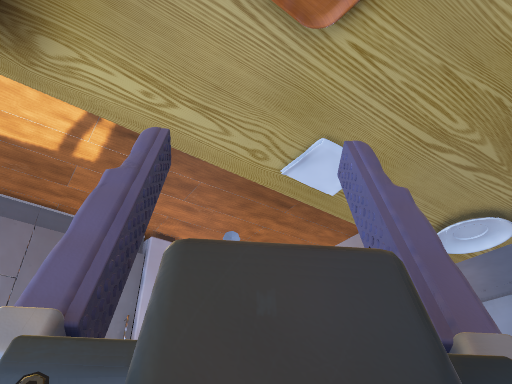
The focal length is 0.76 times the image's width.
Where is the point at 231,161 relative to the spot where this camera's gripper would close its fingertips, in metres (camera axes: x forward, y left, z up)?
(0.479, 0.040, 0.033)

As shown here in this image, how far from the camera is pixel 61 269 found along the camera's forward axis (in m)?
0.09

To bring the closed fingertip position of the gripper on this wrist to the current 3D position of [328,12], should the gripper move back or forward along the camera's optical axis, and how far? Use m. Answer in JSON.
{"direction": "forward", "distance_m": 0.257}

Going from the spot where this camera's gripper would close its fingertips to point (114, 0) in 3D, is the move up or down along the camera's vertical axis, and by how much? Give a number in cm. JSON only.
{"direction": "up", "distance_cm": 18.7}

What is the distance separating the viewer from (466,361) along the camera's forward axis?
0.06 meters

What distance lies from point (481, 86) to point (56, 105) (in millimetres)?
1516

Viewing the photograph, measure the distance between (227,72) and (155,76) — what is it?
0.09 m

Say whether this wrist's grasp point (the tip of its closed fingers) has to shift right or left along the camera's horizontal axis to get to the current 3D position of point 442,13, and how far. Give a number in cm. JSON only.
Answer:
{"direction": "right", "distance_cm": 20.4}

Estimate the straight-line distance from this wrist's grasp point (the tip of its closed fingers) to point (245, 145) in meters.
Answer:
0.45

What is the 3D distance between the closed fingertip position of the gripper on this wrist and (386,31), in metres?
0.36

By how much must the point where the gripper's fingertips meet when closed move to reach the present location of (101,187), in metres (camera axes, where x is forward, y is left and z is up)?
(-0.049, 0.047, -0.016)

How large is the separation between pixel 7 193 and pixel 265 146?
1974 mm

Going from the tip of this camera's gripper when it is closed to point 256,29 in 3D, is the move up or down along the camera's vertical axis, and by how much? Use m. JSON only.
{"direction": "up", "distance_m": 0.168}

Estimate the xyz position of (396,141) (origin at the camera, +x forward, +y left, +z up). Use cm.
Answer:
(60.5, -21.6, 7.8)

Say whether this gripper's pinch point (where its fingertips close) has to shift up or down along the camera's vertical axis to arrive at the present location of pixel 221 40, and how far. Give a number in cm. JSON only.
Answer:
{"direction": "up", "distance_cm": 16.0}

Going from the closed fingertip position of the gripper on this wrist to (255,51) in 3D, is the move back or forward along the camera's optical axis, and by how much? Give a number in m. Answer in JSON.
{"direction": "forward", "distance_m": 0.304}

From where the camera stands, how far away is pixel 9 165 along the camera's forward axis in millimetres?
1877

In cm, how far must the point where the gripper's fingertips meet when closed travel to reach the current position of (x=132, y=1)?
34.0

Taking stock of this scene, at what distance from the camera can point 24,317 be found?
0.240ft

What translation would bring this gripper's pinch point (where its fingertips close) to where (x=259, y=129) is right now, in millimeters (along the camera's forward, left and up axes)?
(416, -5, 76)
